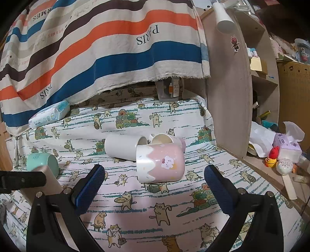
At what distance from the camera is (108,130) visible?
38.5cm

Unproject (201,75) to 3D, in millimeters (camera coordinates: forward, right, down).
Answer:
(349, 156, -184)

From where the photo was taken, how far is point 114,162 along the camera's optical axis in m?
0.343

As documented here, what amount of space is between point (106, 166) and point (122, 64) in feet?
1.048

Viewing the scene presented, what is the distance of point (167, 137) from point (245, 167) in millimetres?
234

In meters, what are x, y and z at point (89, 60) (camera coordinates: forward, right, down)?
(0.320, -0.231, -0.248)

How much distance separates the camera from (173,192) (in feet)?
0.709

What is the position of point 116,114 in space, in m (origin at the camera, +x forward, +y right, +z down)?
(0.377, -0.126, -0.054)

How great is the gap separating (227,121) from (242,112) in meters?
0.069

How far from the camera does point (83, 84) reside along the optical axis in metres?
0.364

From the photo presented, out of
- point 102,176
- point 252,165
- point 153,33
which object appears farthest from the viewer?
point 153,33

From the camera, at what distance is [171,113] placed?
41.4 centimetres

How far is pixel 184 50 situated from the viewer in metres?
0.299

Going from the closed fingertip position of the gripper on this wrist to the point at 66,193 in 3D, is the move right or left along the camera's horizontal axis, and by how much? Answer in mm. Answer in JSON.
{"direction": "left", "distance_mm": 65}

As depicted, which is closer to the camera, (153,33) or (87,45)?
(153,33)

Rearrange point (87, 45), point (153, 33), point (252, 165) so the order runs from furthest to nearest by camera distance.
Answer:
point (87, 45)
point (153, 33)
point (252, 165)

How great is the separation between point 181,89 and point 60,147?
0.525 metres

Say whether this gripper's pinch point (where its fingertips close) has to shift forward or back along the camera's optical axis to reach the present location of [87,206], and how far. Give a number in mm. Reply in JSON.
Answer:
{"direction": "back", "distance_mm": 63}

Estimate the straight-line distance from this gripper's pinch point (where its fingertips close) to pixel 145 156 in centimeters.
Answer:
9.1

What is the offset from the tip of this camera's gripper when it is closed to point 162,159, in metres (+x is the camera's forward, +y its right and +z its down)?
(0.087, 0.014, 0.016)

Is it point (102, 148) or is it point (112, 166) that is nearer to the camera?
point (112, 166)

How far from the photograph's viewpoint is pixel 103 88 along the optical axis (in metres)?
0.323

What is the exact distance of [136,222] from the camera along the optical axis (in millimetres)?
149

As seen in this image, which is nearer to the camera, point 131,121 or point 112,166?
point 112,166

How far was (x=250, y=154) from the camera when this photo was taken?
276 mm

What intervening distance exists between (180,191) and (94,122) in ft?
1.101

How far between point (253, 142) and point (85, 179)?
15.06 inches
